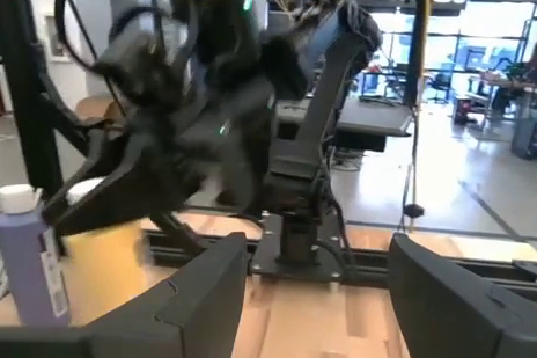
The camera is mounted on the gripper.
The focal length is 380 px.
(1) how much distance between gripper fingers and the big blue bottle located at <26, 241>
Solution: Estimated at 37.4 centimetres.
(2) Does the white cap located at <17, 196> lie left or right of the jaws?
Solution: Left, that's it.
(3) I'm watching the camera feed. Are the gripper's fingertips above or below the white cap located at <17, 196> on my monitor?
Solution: The gripper's fingertips appear below the white cap located at <17, 196> in the photo.
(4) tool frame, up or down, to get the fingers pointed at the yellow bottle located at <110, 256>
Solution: It's down.
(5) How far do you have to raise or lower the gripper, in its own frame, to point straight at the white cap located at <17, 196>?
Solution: Go 7.0 centimetres down.
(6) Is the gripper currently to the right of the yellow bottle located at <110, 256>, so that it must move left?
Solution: Yes.
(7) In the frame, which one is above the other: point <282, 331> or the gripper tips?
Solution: In the frame, the gripper tips are above point <282, 331>.
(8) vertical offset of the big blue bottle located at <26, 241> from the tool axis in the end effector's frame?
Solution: Go 11.3 centimetres down.
